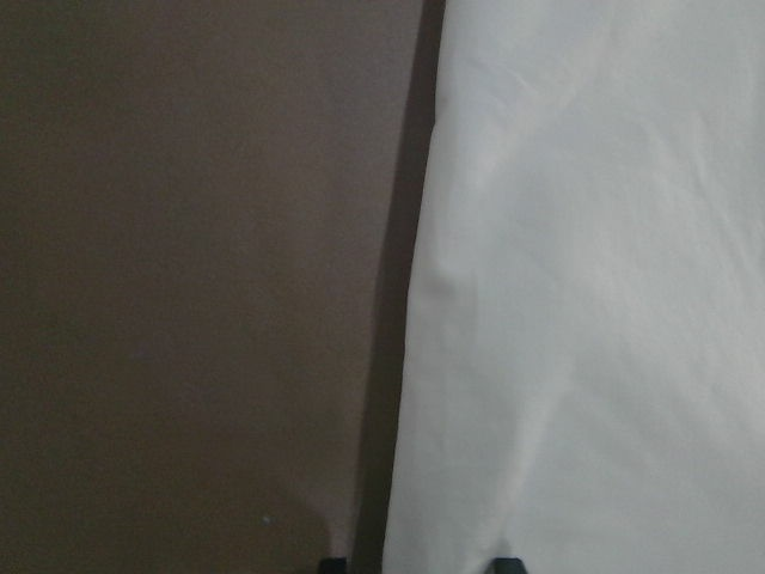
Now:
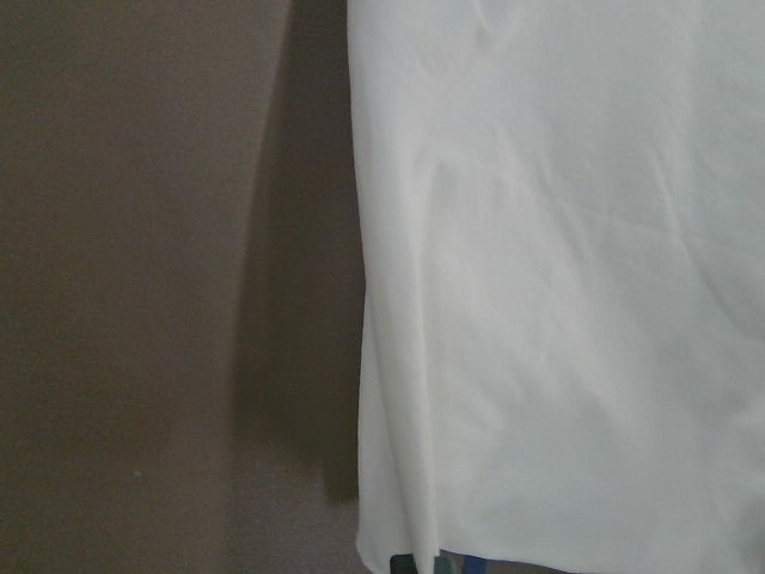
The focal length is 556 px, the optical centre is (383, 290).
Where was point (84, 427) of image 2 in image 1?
[209, 468]
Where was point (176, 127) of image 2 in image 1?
[301, 133]
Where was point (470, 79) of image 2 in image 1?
[612, 72]
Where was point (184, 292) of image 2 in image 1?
[312, 316]
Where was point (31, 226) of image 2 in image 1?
[153, 245]
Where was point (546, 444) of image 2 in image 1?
[706, 487]
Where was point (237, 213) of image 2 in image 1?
[366, 227]
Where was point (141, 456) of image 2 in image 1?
[269, 501]
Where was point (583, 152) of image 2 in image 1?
[736, 152]
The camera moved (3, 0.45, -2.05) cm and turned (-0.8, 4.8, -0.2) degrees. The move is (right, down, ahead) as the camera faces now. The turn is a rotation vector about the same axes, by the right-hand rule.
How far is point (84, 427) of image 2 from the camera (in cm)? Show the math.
Same point in image 1: (209, 468)
Lens distortion: small
With the camera's turn undone = (209, 468) rotated by (0.8, -4.8, 0.2) degrees = (157, 464)
Shift in x = 157 - 84 = 73 px
Pixels from centre = 157 - 383 = -226 px
Depth = (focal length * move right - pixels from centre * move ahead) / shift = (556 * 3 - (-226) * (-2.05)) / 73 = (1668 - 463.3) / 73 = 1204.7 / 73 = 16.5 cm
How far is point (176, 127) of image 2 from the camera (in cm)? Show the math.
Same point in image 1: (301, 133)
Lens distortion: small
With the camera's turn undone = (301, 133) rotated by (0.8, -4.8, 0.2) degrees = (253, 122)
Shift in x = 253 - 176 = 77 px
Pixels from centre = 253 - 383 = -130 px
Depth = (focal length * move right - pixels from centre * move ahead) / shift = (556 * 3 - (-130) * (-2.05)) / 77 = (1668 - 266.5) / 77 = 1401.5 / 77 = 18.2 cm
